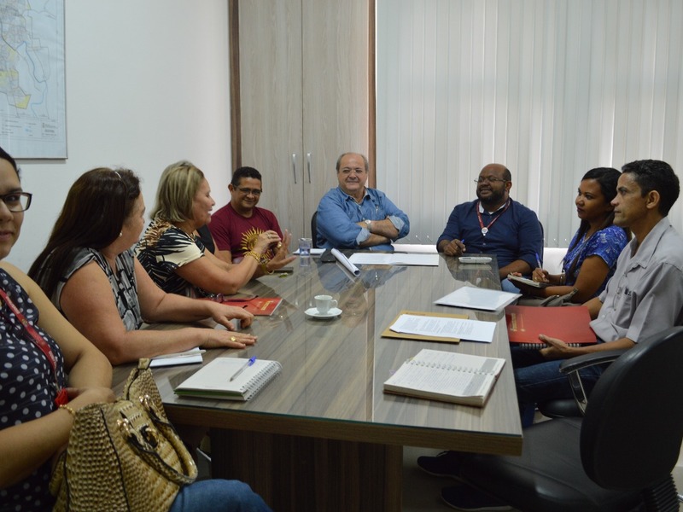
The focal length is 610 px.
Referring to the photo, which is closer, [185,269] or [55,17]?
[185,269]

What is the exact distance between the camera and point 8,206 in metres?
1.32

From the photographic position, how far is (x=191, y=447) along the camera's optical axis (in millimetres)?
1726

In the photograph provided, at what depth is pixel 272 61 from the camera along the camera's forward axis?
491 cm

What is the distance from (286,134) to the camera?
16.3 ft

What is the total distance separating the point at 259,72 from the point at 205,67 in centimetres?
51

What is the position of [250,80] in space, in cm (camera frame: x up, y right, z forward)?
(142, -74, 498)

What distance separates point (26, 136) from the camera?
9.04 ft

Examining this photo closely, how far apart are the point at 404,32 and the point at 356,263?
237 centimetres

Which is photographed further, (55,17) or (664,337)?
(55,17)

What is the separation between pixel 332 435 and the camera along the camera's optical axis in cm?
130

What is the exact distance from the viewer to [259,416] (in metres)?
1.33

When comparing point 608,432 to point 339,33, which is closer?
point 608,432

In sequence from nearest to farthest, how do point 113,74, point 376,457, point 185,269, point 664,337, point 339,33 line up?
point 664,337
point 376,457
point 185,269
point 113,74
point 339,33

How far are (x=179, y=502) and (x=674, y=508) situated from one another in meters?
1.18

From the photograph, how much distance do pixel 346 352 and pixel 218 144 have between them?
3.49 metres

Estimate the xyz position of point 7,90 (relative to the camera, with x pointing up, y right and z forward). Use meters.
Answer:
(0.70, -1.42, 2.60)

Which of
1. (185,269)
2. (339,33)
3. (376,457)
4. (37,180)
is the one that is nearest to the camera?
(376,457)

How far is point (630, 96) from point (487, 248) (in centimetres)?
180

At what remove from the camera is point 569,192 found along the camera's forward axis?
4746 mm

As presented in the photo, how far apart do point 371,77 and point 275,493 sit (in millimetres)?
3733

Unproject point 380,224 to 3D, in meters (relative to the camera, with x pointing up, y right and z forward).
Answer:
(0.22, 0.26, 4.14)

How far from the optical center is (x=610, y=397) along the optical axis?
1.33 metres
